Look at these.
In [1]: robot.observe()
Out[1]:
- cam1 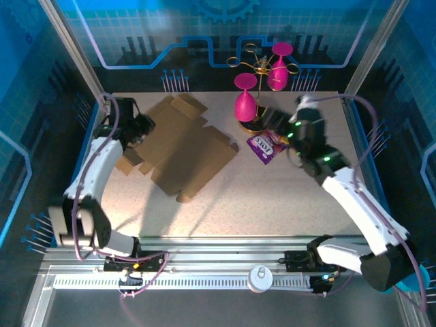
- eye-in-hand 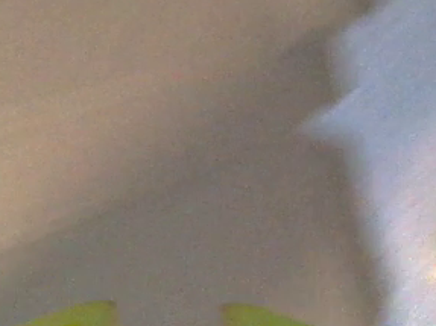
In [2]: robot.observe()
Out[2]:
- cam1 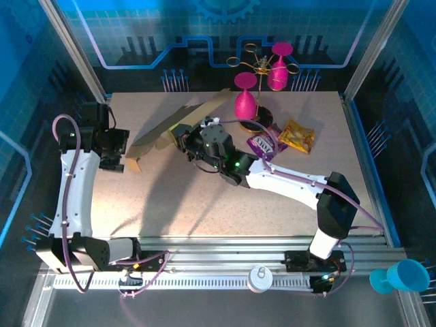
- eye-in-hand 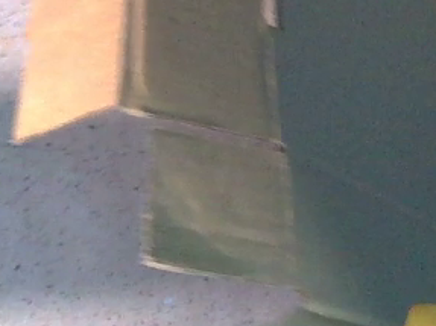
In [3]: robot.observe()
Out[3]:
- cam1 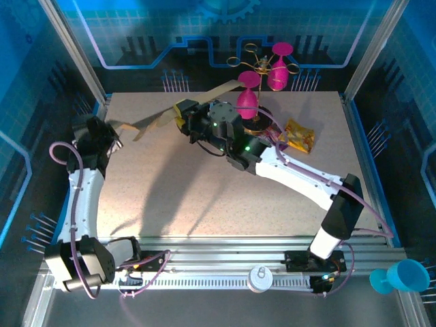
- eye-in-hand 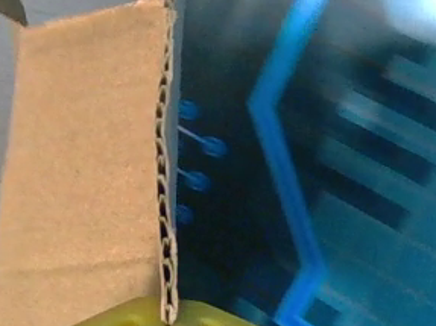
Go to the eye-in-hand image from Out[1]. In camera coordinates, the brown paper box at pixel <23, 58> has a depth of 273 millimeters.
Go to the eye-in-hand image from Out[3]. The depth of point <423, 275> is 500 millimeters.
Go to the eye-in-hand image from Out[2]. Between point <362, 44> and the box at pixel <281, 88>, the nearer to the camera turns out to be the box at pixel <281, 88>.
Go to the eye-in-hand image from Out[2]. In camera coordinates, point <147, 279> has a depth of 408 millimeters.
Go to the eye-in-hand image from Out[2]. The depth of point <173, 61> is 198 millimeters.
